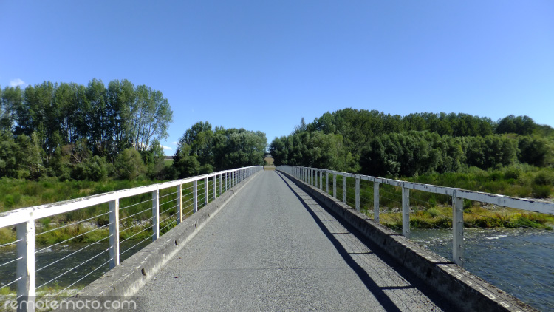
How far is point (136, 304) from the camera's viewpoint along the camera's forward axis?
3459 mm

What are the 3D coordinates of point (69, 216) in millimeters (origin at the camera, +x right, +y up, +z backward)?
(-11569, -3362, -18203)

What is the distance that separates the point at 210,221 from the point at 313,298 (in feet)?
17.5

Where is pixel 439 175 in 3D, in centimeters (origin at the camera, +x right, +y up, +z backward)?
(2193, -265, -4409)

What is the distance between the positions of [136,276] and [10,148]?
2432 inches

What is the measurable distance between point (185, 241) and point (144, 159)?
2615 inches

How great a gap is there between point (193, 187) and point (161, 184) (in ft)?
9.29

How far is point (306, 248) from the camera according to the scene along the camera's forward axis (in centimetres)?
570

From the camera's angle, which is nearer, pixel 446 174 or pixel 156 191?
pixel 156 191

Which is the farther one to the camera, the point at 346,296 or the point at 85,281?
the point at 85,281

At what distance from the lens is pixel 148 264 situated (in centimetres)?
426

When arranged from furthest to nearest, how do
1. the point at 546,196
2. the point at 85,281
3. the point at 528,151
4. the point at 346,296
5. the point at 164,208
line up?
the point at 528,151
the point at 546,196
the point at 164,208
the point at 85,281
the point at 346,296

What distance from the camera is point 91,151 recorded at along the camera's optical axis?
62625 millimetres

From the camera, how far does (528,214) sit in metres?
19.5

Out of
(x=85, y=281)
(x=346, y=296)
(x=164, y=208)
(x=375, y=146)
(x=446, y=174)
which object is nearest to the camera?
(x=346, y=296)

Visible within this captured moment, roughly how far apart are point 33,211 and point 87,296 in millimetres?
1018

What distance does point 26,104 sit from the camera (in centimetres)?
5862

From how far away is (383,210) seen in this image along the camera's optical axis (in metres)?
22.2

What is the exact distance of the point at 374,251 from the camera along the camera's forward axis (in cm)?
548

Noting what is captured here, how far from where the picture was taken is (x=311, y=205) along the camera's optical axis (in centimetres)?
1155

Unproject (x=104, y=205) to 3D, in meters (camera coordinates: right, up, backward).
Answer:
(-10.70, -3.05, -20.22)

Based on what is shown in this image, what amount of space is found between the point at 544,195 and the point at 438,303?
34.1 meters

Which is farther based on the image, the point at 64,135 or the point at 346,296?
the point at 64,135
